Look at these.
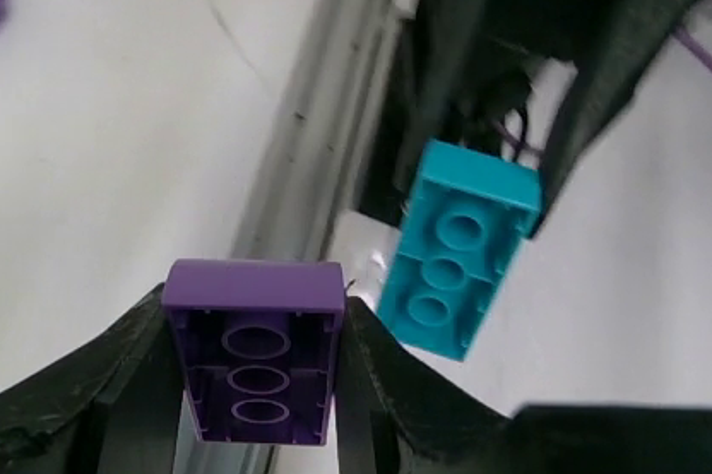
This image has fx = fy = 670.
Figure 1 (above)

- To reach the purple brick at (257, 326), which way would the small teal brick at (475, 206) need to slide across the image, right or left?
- Left.
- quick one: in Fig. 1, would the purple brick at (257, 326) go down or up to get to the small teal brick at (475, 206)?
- Up.
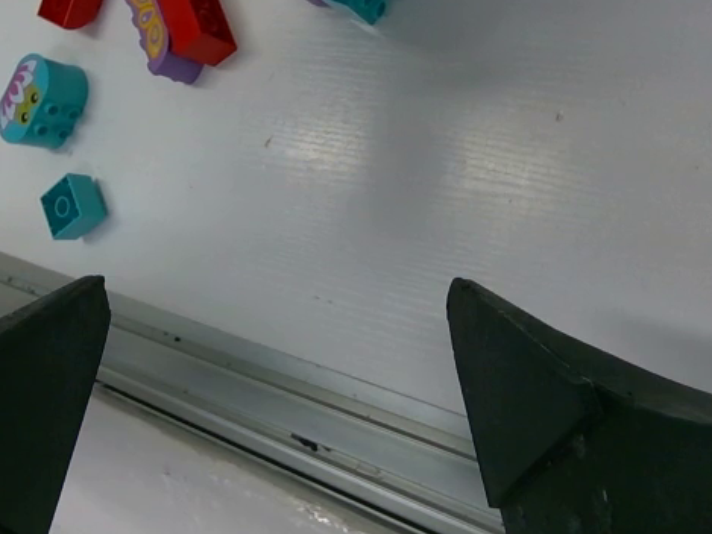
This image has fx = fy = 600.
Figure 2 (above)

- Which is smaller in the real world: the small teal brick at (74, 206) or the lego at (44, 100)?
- The small teal brick.
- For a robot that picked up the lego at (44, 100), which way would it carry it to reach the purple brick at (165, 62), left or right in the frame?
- Right.
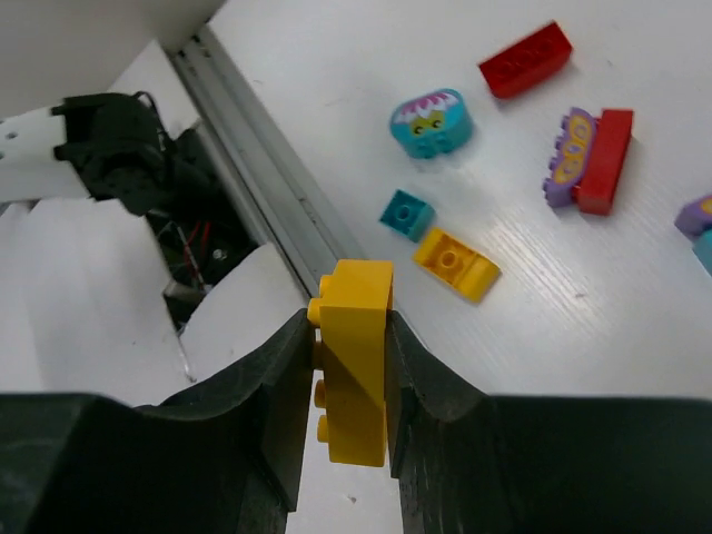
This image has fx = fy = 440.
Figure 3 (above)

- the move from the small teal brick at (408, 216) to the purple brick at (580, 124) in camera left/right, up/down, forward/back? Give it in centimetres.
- 11.0 cm right, 5.6 cm up and 5.3 cm back.
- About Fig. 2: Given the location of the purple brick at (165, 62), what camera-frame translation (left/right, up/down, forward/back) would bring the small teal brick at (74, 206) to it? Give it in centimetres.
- 6.9 cm right, 7.8 cm up and 4.9 cm back.
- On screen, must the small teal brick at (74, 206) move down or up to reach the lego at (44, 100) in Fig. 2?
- Up.
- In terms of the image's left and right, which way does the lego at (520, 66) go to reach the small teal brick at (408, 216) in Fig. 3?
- Left.
